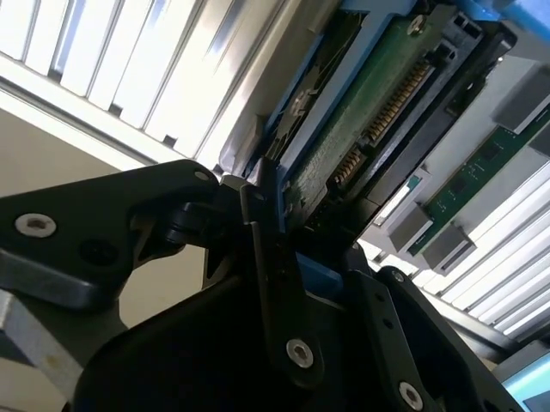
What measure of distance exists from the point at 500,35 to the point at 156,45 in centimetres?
18.9

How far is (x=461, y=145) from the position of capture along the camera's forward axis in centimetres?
23.6

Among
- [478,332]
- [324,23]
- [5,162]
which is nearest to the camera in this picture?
[324,23]

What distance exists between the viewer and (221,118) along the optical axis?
0.762ft

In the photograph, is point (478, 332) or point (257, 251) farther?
point (478, 332)

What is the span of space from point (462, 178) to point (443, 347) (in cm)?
18.4

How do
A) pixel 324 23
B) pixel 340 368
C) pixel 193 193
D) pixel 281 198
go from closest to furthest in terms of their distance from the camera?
pixel 340 368, pixel 193 193, pixel 281 198, pixel 324 23

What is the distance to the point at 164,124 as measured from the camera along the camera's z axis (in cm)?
23.4

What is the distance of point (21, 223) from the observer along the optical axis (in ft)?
0.205

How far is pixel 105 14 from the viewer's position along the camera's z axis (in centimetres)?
19.9

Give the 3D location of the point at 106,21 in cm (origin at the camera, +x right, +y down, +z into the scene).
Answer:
(-10.1, -11.2, 20.1)

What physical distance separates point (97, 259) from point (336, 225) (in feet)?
0.236

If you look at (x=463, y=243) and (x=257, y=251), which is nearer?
(x=257, y=251)

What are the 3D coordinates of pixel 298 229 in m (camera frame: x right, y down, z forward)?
(0.008, 0.007, 0.113)

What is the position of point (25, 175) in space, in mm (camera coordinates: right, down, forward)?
(-189, -25, 254)

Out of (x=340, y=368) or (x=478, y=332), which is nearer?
(x=340, y=368)

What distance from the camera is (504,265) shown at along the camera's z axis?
0.305 m

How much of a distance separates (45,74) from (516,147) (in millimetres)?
304

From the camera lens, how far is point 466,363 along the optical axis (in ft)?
0.277

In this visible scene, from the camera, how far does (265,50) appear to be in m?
0.210

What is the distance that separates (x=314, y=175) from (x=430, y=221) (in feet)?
0.529

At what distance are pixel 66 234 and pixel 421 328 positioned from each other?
9.2 centimetres

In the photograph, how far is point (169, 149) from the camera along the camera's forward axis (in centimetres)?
24.3
